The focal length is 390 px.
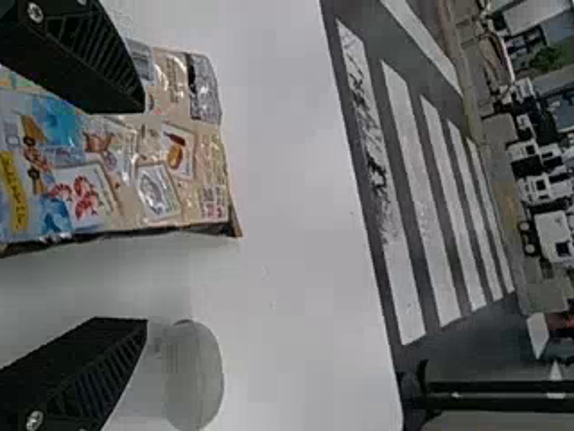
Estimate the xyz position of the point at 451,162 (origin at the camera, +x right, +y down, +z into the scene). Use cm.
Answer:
(184.0, -59.4, 434.3)

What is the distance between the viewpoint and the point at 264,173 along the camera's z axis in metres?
0.446

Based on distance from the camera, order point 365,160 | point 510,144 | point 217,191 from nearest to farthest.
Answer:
point 217,191 → point 365,160 → point 510,144

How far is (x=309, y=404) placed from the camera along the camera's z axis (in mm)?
404

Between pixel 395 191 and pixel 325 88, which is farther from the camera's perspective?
pixel 395 191

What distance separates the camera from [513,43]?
38.391ft

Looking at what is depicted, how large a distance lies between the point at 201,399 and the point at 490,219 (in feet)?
19.200

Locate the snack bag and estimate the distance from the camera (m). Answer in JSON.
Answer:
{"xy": [173, 162], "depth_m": 0.297}

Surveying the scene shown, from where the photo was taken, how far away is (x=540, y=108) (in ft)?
26.919

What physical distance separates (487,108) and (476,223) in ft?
8.864

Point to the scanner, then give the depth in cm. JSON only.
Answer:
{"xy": [196, 372], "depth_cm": 22.9}

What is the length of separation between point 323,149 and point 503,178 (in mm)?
7094

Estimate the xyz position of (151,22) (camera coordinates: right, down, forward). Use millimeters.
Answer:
(-129, -184, 369)

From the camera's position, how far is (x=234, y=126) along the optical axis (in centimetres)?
42.4

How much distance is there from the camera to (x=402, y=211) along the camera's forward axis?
9.311 feet

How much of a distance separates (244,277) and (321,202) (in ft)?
0.616

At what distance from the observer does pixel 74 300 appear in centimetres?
25.1

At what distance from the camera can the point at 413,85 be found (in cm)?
392.0

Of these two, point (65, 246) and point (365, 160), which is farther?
point (365, 160)
